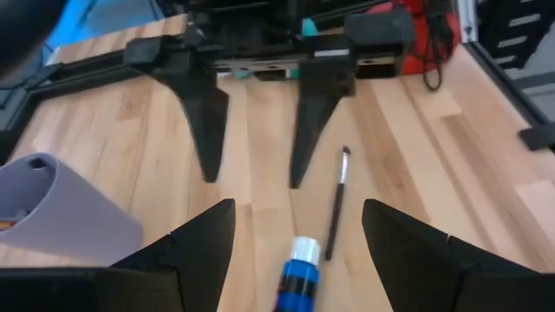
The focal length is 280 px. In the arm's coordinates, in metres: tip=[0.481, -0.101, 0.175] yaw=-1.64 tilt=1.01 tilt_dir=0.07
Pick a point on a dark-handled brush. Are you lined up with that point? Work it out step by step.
Dark-handled brush: at (336, 204)
Going straight down, the gripper lands at: (336, 299)
Gap right in the picture ≈ 0.011 m
Gap up in the picture ≈ 0.089 m
Picture right, in the arm's axes = (cos(yaw), sin(yaw)) = (cos(-1.64), sin(-1.64)) = (-0.069, -0.998)
Picture up, in the arm's axes = (-sin(yaw), cos(yaw)) = (0.998, -0.069)
Move = gap right · picture right + gap up · picture up = 0.011 · (-0.069, -0.998) + 0.089 · (0.998, -0.069) = (0.088, -0.017) m
Target = tip + move = (0.481, -0.101) + (0.088, -0.017) = (0.569, -0.118) m
Length of the move = √(0.088² + (-0.017)²) = 0.090 m
Lined up (within 0.02 m)? 0.090 ≥ 0.02, so no
